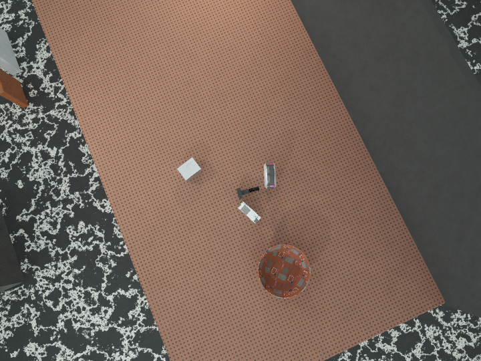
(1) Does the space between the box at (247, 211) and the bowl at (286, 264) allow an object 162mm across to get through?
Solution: no
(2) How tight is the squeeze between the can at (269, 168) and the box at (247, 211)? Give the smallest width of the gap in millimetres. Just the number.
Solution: 86
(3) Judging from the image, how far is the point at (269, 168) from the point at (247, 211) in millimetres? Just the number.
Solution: 161
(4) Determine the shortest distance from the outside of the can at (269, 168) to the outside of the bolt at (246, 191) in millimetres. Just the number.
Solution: 21
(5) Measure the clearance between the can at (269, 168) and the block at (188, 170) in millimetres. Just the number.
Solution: 216
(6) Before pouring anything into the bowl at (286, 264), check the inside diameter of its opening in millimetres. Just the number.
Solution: 161
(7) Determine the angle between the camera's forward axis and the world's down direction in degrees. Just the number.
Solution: 9
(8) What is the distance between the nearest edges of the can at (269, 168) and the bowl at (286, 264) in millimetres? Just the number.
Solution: 188
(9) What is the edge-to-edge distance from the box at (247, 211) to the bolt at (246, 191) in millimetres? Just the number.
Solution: 13
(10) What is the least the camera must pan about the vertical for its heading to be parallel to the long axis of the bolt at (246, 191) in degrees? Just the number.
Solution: 78
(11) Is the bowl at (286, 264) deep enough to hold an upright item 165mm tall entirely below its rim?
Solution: no
